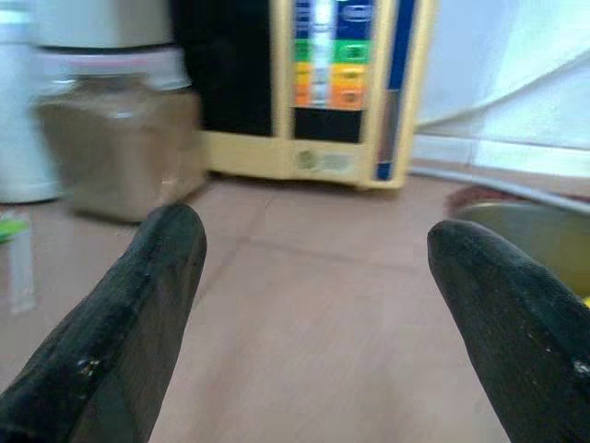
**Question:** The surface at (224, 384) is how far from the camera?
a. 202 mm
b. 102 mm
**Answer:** a

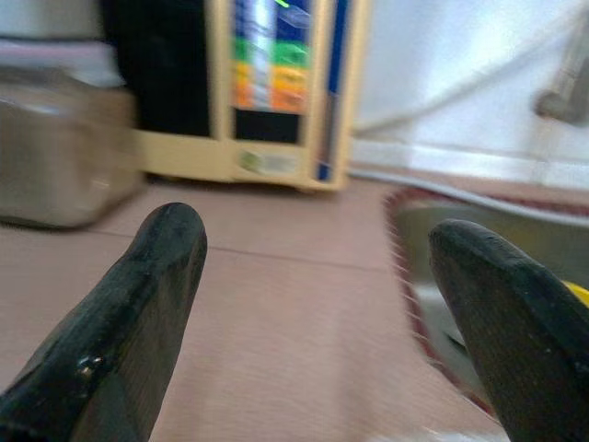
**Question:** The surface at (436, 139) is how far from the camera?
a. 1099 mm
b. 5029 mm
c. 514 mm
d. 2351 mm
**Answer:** c

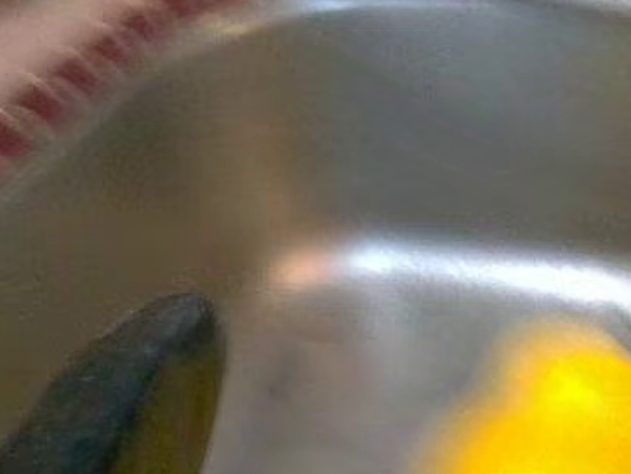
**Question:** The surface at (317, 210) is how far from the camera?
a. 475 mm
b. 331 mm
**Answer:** b

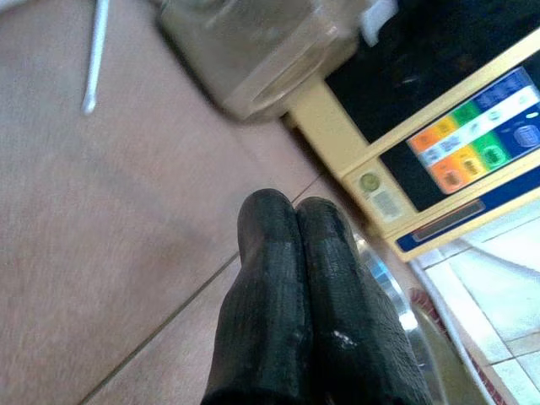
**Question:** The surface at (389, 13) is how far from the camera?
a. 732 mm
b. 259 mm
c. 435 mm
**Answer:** b

